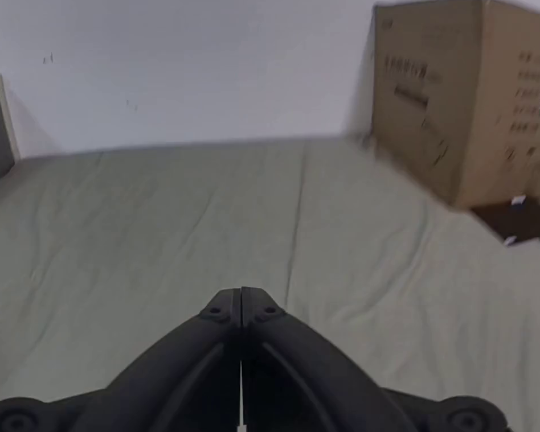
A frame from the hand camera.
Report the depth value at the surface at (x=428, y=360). 39.5 centimetres
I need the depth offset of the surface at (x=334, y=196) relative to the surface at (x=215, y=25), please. -16.8 centimetres
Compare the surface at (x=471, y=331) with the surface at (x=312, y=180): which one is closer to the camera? The surface at (x=471, y=331)
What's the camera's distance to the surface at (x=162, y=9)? 91.0 centimetres
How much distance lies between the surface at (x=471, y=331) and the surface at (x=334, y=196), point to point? 46.5 centimetres
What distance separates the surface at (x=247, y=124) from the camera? 116.8 centimetres
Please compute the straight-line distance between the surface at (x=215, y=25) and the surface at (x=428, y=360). 110.5 centimetres
